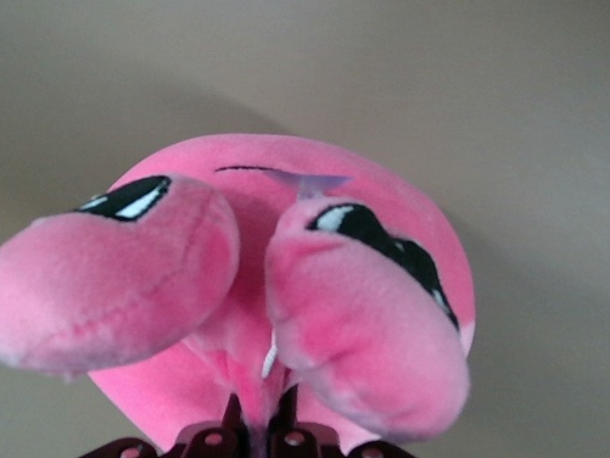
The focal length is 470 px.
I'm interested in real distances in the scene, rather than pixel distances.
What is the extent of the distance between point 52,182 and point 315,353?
29.6 centimetres

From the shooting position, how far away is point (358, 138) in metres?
0.305

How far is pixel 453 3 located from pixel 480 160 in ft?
0.316

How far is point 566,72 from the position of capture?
0.941 feet

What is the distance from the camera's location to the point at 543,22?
0.280 m

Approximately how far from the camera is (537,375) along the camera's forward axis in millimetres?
345

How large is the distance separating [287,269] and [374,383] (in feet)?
0.100

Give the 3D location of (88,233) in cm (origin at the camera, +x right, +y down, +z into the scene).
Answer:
(-4.6, 0.1, 9.9)

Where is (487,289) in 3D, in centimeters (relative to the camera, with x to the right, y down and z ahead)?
(12.7, 4.2, 32.8)

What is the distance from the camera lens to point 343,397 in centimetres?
9.5

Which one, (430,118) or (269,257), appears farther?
(430,118)

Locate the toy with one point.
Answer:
(273, 269)

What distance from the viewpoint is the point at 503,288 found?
32.8 centimetres

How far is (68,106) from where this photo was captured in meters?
0.311

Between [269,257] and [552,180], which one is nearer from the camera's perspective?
[269,257]

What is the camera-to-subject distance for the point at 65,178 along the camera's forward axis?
1.068 ft
